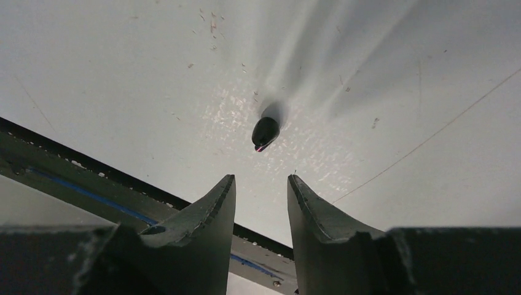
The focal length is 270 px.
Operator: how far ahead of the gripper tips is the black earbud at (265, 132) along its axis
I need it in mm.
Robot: 25
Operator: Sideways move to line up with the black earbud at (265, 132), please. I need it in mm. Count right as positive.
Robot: +2
